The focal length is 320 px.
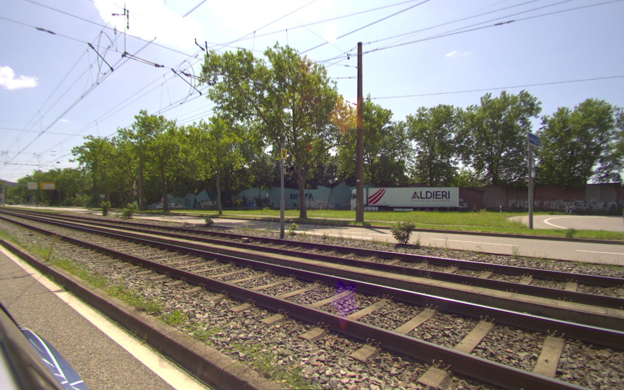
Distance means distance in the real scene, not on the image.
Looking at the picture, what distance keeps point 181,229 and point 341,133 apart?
14.2 metres

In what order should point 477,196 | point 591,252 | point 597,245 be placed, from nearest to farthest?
point 591,252, point 597,245, point 477,196

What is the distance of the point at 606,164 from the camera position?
47.2 metres

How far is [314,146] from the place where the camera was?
30.1 m

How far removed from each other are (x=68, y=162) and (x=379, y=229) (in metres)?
57.4

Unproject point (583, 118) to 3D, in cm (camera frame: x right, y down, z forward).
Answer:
(3913, -1034, 4598)

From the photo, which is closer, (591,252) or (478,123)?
(591,252)

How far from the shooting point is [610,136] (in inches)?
1886

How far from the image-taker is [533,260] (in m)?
7.30

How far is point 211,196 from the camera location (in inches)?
2657

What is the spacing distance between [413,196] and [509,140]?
1663cm

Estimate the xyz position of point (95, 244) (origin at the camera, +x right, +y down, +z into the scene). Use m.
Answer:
(-7.65, 1.77, 11.70)

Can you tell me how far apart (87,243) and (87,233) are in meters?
4.46

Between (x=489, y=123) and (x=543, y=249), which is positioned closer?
(x=543, y=249)

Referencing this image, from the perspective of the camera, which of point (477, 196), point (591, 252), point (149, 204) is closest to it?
point (591, 252)

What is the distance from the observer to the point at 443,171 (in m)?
54.3

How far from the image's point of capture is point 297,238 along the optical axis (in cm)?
1222

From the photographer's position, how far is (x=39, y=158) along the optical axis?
3979 cm

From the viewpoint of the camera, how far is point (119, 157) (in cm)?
4716

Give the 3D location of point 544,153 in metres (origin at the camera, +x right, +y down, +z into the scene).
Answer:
(36.54, -6.02, 49.89)

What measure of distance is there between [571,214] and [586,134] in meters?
12.1

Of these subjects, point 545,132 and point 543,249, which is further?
point 545,132

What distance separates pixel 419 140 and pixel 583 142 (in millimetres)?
21913
